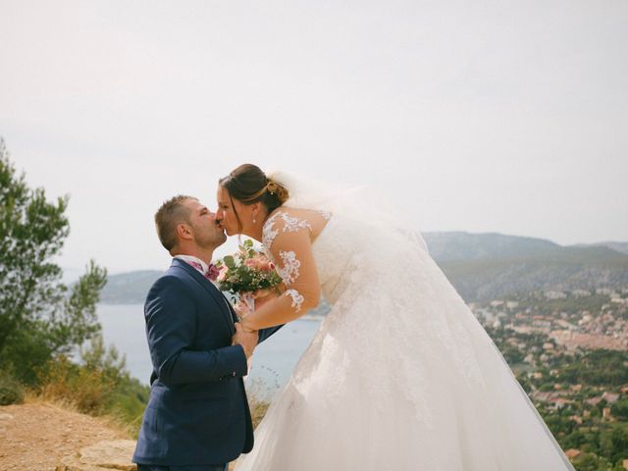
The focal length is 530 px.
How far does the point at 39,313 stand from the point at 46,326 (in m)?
0.46

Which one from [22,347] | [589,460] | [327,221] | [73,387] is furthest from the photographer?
[22,347]

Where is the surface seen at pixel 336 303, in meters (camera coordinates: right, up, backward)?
(0.15, -0.46, -3.61)

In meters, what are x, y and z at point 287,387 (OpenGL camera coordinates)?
(-0.17, -0.97, -3.41)

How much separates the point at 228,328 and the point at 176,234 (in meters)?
0.60

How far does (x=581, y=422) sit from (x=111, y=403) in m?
9.15

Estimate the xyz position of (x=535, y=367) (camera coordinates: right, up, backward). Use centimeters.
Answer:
(512, -305, -1237)

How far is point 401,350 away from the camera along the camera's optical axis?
3.31 meters

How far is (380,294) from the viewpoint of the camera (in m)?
3.51

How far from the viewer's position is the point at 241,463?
3465 mm

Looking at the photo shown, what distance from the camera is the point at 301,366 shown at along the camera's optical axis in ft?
11.3

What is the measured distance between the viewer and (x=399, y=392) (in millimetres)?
3197

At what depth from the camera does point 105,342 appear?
51.9 feet

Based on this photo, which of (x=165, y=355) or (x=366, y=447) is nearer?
(x=165, y=355)

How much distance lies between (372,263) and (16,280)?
15093 millimetres

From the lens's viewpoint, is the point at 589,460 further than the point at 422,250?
Yes

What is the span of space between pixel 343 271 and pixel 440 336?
0.76 metres

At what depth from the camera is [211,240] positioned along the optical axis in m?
3.08

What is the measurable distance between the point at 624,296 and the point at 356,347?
48.6ft

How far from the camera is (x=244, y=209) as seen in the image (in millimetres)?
3479

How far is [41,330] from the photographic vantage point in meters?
16.0

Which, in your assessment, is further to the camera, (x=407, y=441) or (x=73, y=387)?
(x=73, y=387)

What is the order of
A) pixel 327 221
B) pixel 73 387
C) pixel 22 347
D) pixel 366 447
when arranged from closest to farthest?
pixel 366 447 < pixel 327 221 < pixel 73 387 < pixel 22 347
